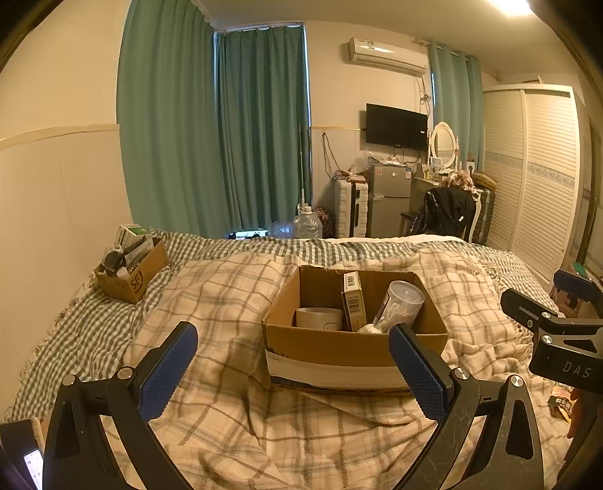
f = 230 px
Question: How far away does the point at x=427, y=198 sit from the point where this was shot (m)? Reply in plain English.
Answer: The estimated depth of the point at x=427, y=198 from the camera is 1.4 m.

Question: I'd like the distance from the camera to the white cup at x=319, y=317. (in m) Reply in plain English.
Answer: The white cup at x=319, y=317 lies at roughly 0.3 m from the camera.

Question: Range to the open carton at x=354, y=343 (m)? Reply in plain English.
Answer: The open carton at x=354, y=343 sits 0.2 m from the camera.

Question: From this vantage point, how far off is the point at x=377, y=422 (m)? Reply in plain English.
Answer: The distance between the lens and the point at x=377, y=422 is 0.2 m.

